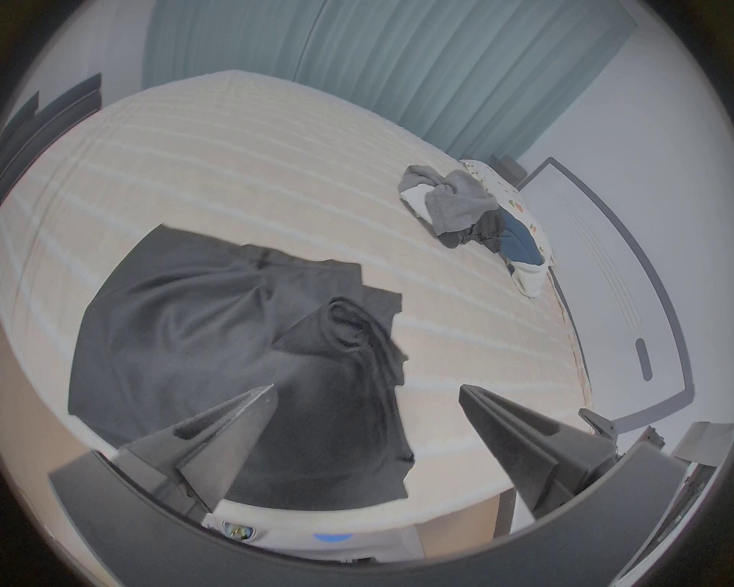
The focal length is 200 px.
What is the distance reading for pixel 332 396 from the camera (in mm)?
154

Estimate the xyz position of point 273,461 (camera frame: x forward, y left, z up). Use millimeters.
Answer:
(112, 69, -125)

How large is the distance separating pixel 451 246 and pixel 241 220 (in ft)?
1.223

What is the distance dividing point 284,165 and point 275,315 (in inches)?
11.14

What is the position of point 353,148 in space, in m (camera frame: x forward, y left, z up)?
(0.440, 0.032, 0.372)

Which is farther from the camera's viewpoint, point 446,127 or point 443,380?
point 446,127

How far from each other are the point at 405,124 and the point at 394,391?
1580 millimetres

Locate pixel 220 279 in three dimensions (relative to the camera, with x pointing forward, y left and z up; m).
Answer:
(0.156, 0.132, 0.013)

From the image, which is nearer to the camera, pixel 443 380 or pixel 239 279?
pixel 239 279

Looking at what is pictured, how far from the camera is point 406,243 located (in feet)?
1.070

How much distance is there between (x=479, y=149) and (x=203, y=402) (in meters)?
1.901

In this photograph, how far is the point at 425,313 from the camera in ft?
0.881

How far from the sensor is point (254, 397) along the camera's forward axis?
0.073m

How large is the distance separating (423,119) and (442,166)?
70.5cm

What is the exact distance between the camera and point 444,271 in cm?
33.8

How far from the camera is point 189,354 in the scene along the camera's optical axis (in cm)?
12.1

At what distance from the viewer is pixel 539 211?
85.9 centimetres

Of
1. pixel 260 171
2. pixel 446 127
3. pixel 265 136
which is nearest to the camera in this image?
pixel 260 171

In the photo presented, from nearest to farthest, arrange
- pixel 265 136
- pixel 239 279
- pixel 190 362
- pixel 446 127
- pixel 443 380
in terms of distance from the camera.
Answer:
pixel 190 362, pixel 239 279, pixel 443 380, pixel 265 136, pixel 446 127

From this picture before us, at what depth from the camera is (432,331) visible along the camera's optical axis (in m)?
0.260

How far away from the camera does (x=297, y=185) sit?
282mm

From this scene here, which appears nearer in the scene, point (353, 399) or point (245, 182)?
point (353, 399)

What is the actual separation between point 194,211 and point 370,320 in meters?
0.252
